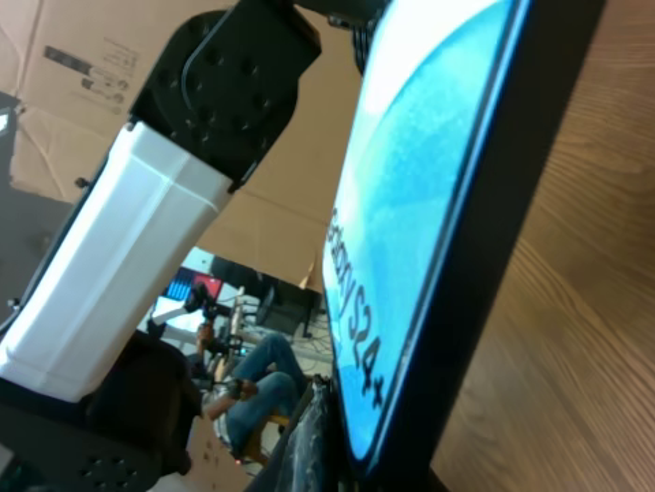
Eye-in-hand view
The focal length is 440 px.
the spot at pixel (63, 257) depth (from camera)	24.7 centimetres
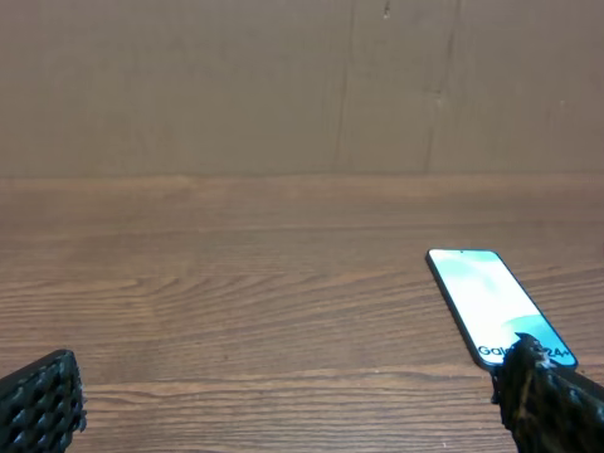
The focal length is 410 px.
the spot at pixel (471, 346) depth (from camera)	33.2 centimetres
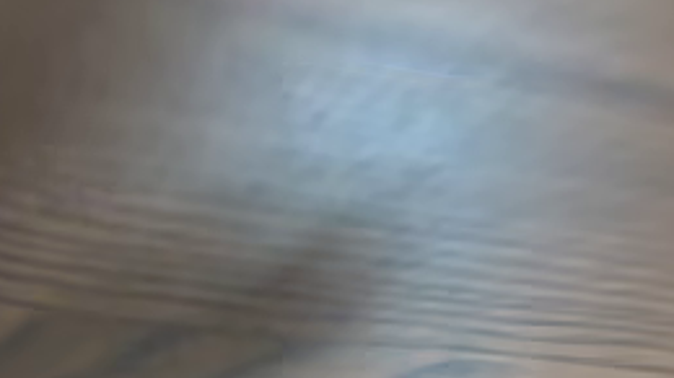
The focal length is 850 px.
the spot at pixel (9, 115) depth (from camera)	21.8 centimetres
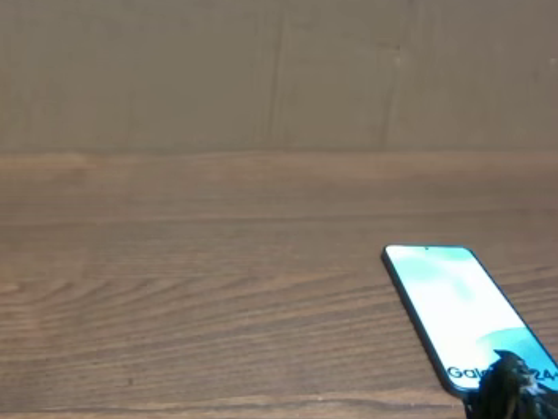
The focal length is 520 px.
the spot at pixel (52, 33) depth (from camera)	52.0 centimetres
